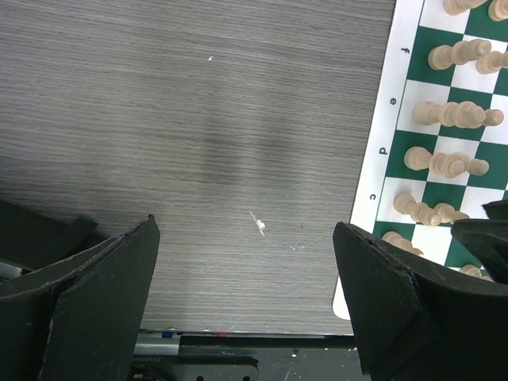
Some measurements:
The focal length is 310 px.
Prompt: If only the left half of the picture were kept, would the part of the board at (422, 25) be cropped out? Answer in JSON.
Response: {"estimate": "yes"}

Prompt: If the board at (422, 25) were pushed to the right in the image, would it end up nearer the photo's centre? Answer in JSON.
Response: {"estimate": "no"}

